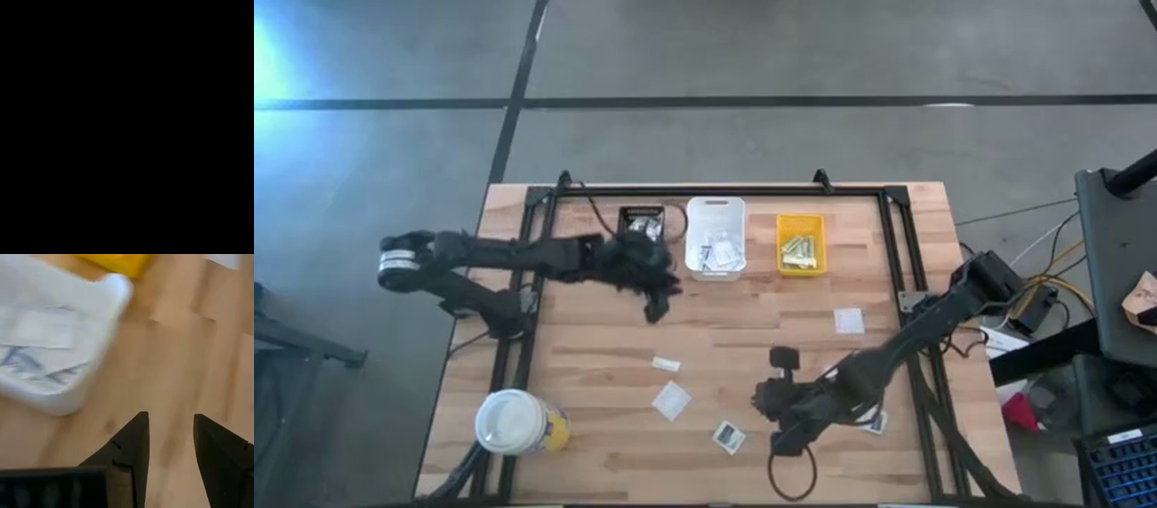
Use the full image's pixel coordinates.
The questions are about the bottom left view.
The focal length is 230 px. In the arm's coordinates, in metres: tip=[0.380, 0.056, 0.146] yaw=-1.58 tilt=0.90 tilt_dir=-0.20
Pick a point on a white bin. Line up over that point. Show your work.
White bin: at (32, 332)
Where the gripper would land: (133, 470)
Gap right in the picture ≈ -0.120 m
Gap up in the picture ≈ 0.136 m
Picture right, in the arm's axes = (cos(yaw), sin(yaw)) = (cos(-1.58), sin(-1.58)) = (-0.009, -1.000)
Picture up, in the arm's axes = (-sin(yaw), cos(yaw)) = (1.000, -0.009)
Move = gap right × picture right + gap up × picture up = -0.120 × (-0.009, -1.000) + 0.136 × (1.000, -0.009) = (0.137, 0.119) m
Goal = tip + move = (0.380, 0.056) + (0.137, 0.119) = (0.517, 0.175) m
Distance to move = √(0.137² + 0.119²) = 0.181 m
Lined up to begin with (within 0.02 m)? 0.181 ≥ 0.02, so no
